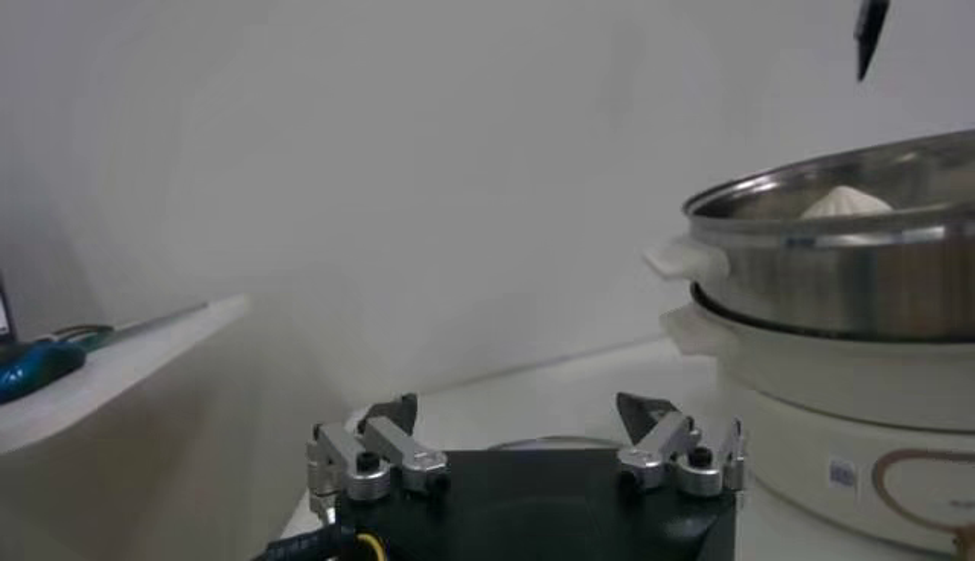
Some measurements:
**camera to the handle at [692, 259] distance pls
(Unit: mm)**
358 mm

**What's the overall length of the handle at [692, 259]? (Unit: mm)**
61 mm

